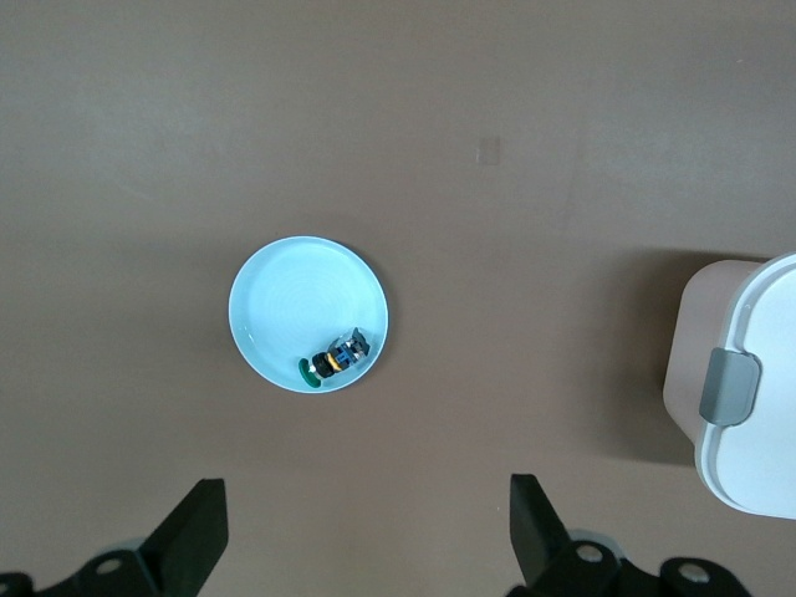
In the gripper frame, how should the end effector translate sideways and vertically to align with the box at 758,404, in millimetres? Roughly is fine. 305 millimeters right, 42 millimeters down
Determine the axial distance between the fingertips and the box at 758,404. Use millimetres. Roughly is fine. 229 millimeters
